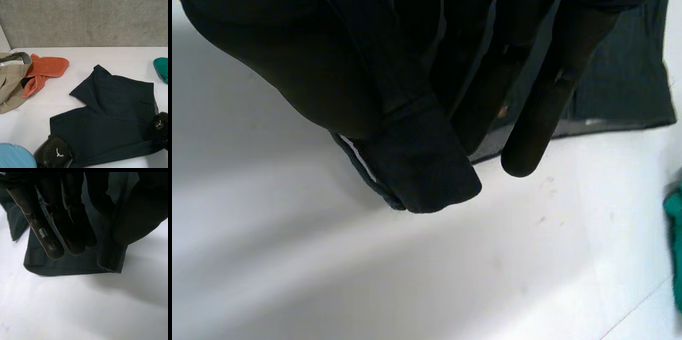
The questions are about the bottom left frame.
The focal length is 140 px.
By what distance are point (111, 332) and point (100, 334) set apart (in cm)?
1.5

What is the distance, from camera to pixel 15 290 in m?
0.31

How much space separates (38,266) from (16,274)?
0.08m

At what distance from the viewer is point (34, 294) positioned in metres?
0.28

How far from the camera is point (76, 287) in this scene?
225 millimetres

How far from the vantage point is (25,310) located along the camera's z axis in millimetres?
275

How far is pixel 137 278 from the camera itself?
0.583ft

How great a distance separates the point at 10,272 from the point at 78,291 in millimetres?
220

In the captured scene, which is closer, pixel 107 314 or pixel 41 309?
pixel 107 314

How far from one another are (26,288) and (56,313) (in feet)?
0.34

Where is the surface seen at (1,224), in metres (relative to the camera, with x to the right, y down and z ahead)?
(-0.287, -0.110, 0.493)

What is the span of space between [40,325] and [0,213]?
46.8cm

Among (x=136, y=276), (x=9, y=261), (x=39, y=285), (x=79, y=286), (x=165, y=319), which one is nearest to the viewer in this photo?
(x=165, y=319)

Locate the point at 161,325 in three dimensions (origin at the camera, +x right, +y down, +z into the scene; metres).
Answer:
(0.085, 0.077, 0.145)

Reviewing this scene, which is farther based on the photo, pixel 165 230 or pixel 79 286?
pixel 79 286

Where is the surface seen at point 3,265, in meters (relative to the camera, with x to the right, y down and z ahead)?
(-0.220, 0.025, 0.385)

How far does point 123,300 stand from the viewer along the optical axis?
0.581ft

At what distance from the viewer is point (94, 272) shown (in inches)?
8.31

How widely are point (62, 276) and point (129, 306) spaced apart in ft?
0.42

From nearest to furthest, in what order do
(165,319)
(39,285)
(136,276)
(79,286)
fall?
(165,319) < (136,276) < (79,286) < (39,285)

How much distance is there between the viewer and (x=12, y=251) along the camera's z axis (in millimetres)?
382

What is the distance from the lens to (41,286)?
0.893ft
